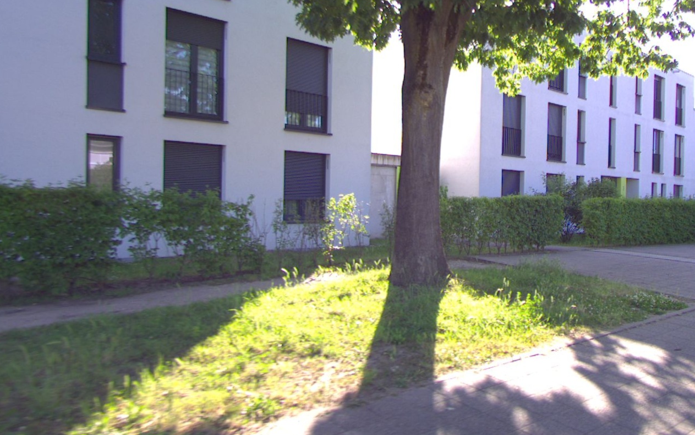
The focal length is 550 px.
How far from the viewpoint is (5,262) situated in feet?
23.4

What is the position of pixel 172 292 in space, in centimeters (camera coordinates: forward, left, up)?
(752, 226, -94)

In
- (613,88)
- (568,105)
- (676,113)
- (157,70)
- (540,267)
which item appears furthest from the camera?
(676,113)

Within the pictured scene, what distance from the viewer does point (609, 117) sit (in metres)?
24.4

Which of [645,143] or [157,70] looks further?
[645,143]

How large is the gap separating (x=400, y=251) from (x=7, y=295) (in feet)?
16.1

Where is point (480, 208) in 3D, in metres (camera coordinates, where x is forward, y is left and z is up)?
(11.91, -2.99, 0.18)

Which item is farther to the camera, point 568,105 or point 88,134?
point 568,105

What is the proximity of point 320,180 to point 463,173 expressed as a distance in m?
6.65

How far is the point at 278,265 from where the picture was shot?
9.47 meters

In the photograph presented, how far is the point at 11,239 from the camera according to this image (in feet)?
23.2

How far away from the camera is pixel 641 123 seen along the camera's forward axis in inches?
1050

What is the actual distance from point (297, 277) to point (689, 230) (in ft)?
50.1

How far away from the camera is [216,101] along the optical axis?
44.4ft

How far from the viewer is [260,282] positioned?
26.7 ft

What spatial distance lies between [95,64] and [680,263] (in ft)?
41.7

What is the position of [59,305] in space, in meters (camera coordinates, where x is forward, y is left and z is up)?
(6.80, 3.30, -0.97)

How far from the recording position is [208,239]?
8.60 metres

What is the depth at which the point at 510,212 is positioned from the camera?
1263 centimetres

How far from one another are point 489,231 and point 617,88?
56.9 ft

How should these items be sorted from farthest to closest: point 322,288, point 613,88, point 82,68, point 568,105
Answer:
point 613,88 > point 568,105 > point 82,68 > point 322,288

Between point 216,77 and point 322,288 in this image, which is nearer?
point 322,288

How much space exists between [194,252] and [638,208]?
1321 centimetres
